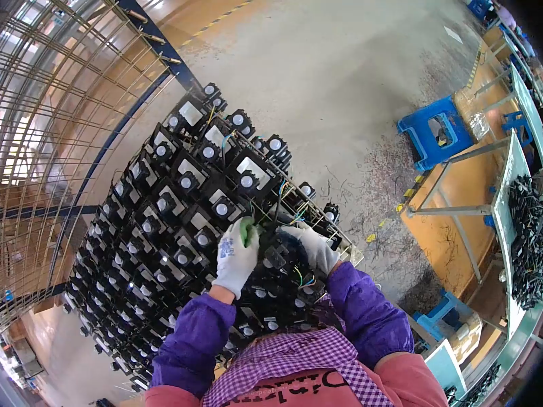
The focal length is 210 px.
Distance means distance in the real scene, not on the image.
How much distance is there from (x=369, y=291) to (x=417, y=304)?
1.39 metres

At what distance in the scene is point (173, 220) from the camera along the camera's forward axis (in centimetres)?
48.6

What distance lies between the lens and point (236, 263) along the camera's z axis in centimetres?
34.6

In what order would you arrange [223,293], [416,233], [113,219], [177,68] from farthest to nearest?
[416,233] > [113,219] > [177,68] > [223,293]

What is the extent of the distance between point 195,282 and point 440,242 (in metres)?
1.62

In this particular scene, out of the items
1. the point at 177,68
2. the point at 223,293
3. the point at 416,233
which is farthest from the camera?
the point at 416,233

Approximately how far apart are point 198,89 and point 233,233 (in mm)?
410

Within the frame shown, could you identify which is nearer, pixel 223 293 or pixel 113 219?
pixel 223 293

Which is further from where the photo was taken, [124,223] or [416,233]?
[416,233]

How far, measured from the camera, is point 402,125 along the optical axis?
3.768 ft

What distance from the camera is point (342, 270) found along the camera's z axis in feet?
1.23

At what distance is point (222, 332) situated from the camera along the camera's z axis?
1.042 ft

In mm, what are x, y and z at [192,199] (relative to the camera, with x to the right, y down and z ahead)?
(-189, -9, 479)

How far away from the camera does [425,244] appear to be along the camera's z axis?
3.880 feet

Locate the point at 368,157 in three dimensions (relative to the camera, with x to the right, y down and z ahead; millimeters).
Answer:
(622, -291, 1209)

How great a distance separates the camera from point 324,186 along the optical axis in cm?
122.4

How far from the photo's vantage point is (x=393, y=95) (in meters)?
1.28

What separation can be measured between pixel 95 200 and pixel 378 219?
7.583 feet

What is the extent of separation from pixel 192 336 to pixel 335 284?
0.28 metres

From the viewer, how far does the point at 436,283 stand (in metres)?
1.18

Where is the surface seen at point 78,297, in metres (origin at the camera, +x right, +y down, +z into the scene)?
(-0.776, 0.385, 0.507)

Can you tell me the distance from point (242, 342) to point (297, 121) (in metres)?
1.20
